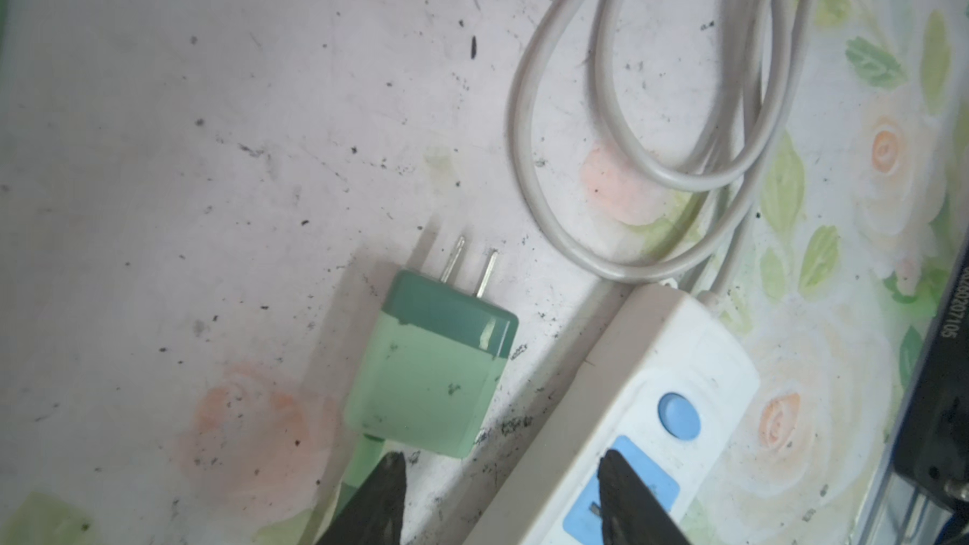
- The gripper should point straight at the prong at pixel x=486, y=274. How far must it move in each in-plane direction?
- 0.7 cm to the left, 2.5 cm up
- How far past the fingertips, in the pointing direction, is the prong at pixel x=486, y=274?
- 6.0 cm
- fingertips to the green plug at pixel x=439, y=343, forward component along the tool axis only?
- 2.5 cm
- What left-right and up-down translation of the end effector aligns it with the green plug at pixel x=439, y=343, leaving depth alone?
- 2.0 cm to the left, 2.1 cm up
